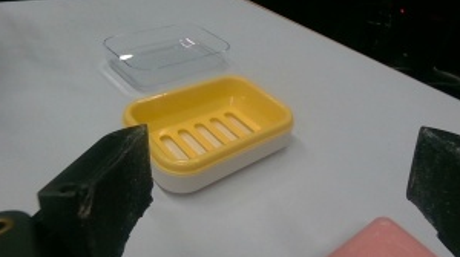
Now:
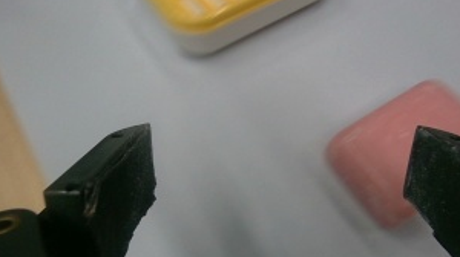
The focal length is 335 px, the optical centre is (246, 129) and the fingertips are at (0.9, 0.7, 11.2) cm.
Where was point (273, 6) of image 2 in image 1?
[248, 154]
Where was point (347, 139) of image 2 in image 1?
out of view
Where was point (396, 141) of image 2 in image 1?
out of view
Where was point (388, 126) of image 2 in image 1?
out of view
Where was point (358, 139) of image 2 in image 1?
out of view
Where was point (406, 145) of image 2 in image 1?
out of view
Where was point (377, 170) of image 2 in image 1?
out of view
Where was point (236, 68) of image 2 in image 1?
[215, 206]
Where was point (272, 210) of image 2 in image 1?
out of view
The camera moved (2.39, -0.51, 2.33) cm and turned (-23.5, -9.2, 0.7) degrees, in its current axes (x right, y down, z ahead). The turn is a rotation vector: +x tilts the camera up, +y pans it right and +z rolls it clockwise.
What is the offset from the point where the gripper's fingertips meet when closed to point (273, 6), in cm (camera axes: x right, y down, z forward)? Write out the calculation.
In image 1: (248, 154)
Lens distortion: small
Corrected for the turn = (248, 154) rotated by (23.5, 9.2, -0.7) degrees = (304, 11)
Disparity in x = 304 - 273 = 31 px
Pixels from centre = 304 - 246 = 58 px
Depth = (focal length * move right - pixels from centre * move ahead) / disparity = (335 * 2.39 - 58 * 2.33) / 31 = (800.65 - 135.14) / 31 = 665.51 / 31 = 21.5 cm
Right of the camera = (x - centre x) * depth / focal length = (273 - 246) * 21.5 / 335 = 1.7 cm
Down from the camera = (y - centre y) * depth / focal length = (6 - 129) * 21.5 / 335 = -7.9 cm
Offset = (right, down, depth) - fingertips = (1.7, -7.9, 21.5) - (0.9, 0.7, 11.2) = (0.8, -8.6, 10.3) cm
Between the fingers? no
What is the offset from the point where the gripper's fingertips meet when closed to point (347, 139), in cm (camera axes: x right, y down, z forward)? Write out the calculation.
In image 1: out of view, so can't triangulate
Depth ~ 16.8 cm
Right of the camera = (x - centre x) * depth / focal length = (347 - 246) * 16.8 / 335 = 5.1 cm
Down from the camera = (y - centre y) * depth / focal length = (139 - 129) * 16.8 / 335 = 0.5 cm
Offset = (right, down, depth) - fingertips = (5.1, 0.5, 16.8) - (0.9, 0.7, 11.2) = (4.2, -0.2, 5.6) cm
Between the fingers? no
